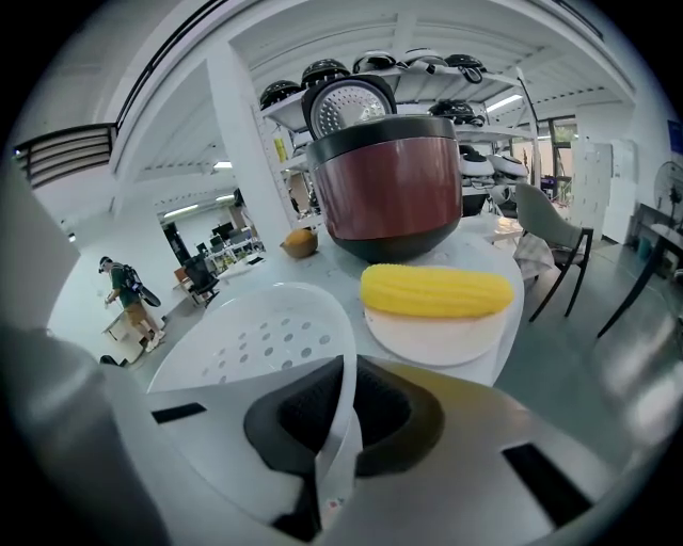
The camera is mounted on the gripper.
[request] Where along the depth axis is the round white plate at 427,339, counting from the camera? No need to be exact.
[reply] Looks like 0.14 metres.
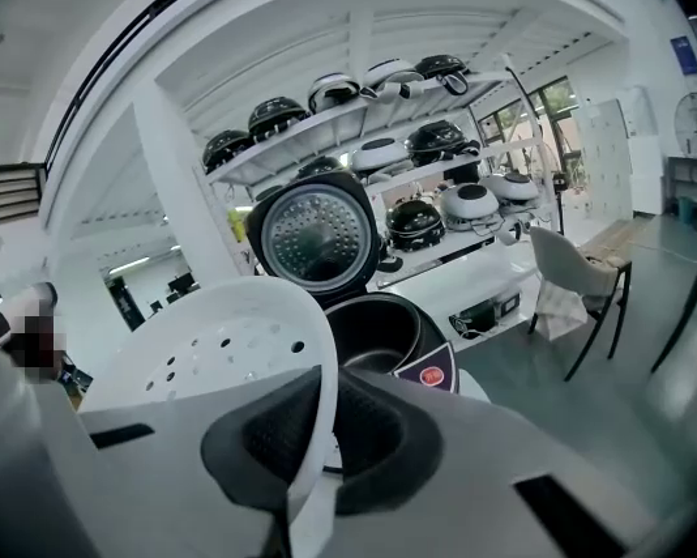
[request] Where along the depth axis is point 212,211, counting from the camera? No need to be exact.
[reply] Looks like 0.91 metres.
